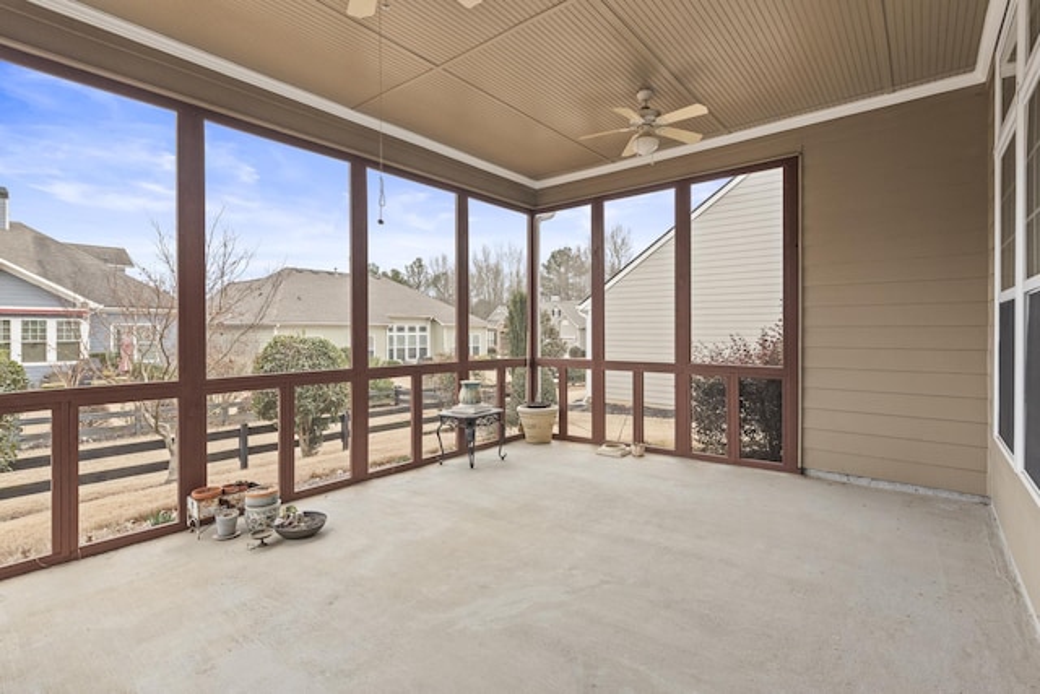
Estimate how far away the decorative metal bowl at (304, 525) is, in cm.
361.3
